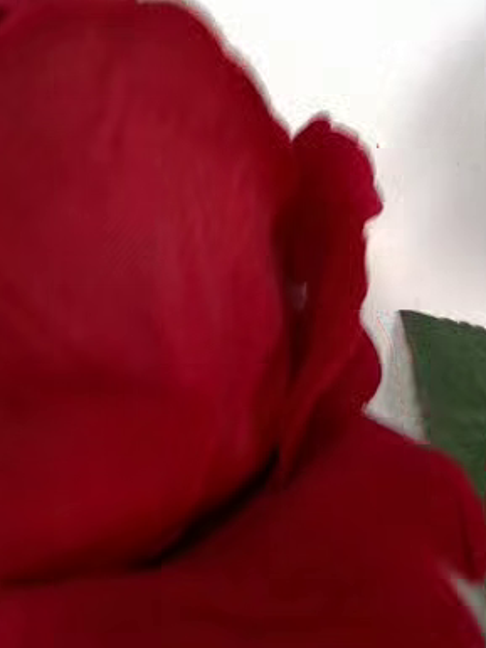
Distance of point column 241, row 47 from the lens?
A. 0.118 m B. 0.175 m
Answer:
A.
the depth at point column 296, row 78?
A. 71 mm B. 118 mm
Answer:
B.
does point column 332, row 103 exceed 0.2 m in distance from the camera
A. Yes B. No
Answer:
B.
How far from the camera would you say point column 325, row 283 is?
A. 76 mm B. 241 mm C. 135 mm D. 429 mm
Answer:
A.
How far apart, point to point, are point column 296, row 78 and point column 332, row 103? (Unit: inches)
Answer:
0.3 in
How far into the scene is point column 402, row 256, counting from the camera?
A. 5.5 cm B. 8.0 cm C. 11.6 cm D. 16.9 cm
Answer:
C.
